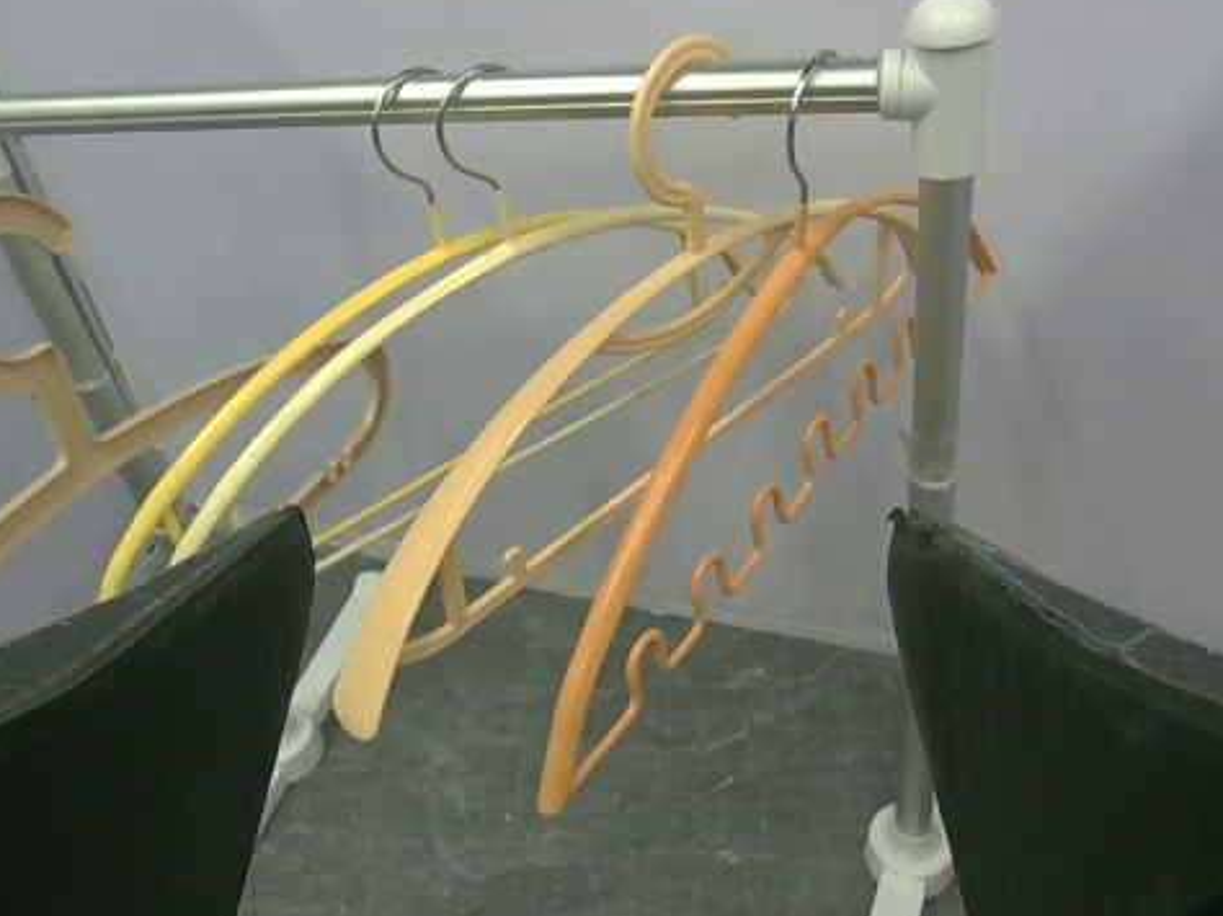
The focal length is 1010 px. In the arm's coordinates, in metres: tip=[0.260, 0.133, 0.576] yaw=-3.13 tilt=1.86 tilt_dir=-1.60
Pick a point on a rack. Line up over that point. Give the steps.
Rack: pixel (927, 83)
Going straight down, the gripper lands: below the image
Error right in the image ≈ 0.113 m
Error up in the image ≈ 0.241 m
Image right, in the arm's axes = (cos(yaw), sin(yaw)) = (cos(-3.13), sin(-3.13)) = (-1.000, -0.012)
Image up, in the arm's axes = (-sin(yaw), cos(yaw)) = (0.012, -1.000)
Move = error right × image right + error up × image up = 0.113 × (-1.000, -0.012) + 0.241 × (0.012, -1.000) = (-0.110, -0.242) m
New position = tip + move = (0.260, 0.133) + (-0.110, -0.242) = (0.150, -0.109) m
Length of the move = √((-0.110)² + (-0.242)²) = 0.266 m
Lined up already (within 0.02 m)? 0.266 ≥ 0.02, so no
